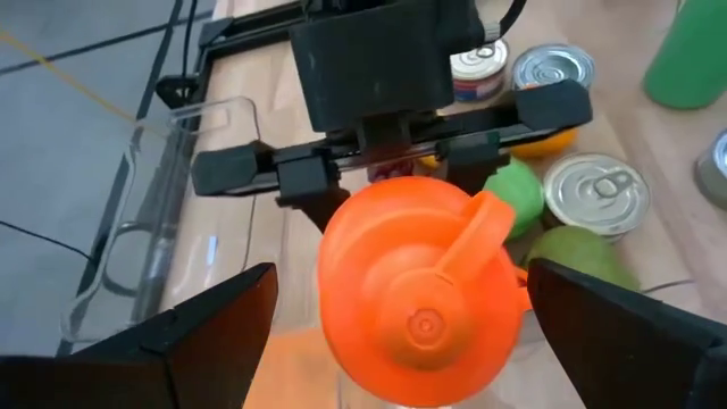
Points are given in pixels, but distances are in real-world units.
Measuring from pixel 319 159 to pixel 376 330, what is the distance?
3.38 inches

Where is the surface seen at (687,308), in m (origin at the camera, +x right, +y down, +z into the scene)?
(0.267, 0.083, 0.302)

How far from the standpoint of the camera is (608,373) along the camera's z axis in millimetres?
75

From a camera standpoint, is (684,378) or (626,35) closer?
(684,378)

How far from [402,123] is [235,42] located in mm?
562

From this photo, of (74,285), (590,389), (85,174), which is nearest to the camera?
(590,389)

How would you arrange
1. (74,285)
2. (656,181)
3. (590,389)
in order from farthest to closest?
(74,285)
(656,181)
(590,389)

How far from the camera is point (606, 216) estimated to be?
12.23 inches

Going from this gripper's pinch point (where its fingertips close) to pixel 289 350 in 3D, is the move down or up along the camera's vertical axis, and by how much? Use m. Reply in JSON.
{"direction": "down", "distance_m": 0.121}

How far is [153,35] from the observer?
233.4cm

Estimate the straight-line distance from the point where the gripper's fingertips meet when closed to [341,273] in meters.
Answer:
0.019

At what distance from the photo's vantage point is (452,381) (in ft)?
0.311

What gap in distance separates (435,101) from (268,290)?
0.077 metres

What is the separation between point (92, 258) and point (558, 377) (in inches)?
74.08

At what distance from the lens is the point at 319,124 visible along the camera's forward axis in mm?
133

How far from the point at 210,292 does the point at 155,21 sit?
298.1cm

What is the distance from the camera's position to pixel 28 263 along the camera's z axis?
167.1 centimetres

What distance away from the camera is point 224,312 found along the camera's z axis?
7.6 centimetres

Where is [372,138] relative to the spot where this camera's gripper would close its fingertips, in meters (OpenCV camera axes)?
(-0.008, -0.049, 0.045)

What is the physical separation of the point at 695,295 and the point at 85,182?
2289mm

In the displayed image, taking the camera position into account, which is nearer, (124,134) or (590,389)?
(590,389)

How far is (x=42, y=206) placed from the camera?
1.824m

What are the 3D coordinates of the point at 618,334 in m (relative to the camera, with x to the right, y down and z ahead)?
(0.050, 0.025, 0.072)

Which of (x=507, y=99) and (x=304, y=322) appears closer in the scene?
(x=507, y=99)

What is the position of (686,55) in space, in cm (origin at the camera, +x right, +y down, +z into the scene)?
(30.5, -14.6, 34.7)

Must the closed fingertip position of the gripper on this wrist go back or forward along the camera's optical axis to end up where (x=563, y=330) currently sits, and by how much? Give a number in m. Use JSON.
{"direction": "back", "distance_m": 0.021}

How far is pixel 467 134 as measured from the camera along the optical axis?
16.5cm
